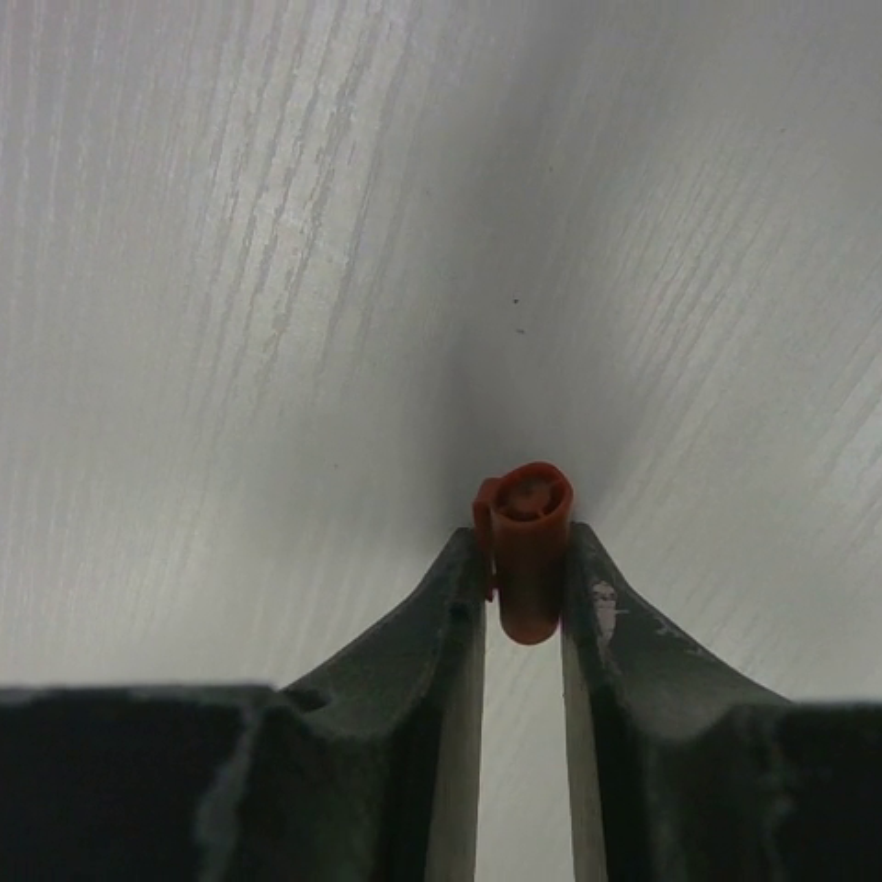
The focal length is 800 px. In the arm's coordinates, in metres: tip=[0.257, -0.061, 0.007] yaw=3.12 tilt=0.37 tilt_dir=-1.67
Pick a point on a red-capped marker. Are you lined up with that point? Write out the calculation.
Red-capped marker: at (524, 500)
Spot straight below the gripper: (523, 543)
Gap right in the image: about 0.000 m
Gap up in the image: about 0.013 m
Image right, in the arm's axes = (cos(yaw), sin(yaw)) = (cos(3.12), sin(3.12)) = (-1.000, 0.022)
Image up, in the arm's axes = (-sin(yaw), cos(yaw)) = (-0.022, -1.000)
Move = gap right * image right + gap up * image up = 0.000 * (-1.000, 0.022) + 0.013 * (-0.022, -1.000) = (0.000, -0.013) m
New position = tip + move = (0.257, -0.061) + (0.000, -0.013) = (0.257, -0.074) m
Length of the move = sqrt(0.000^2 + (-0.013)^2) = 0.013 m
Lined up (within 0.02 m)? 0.013 < 0.02, so yes
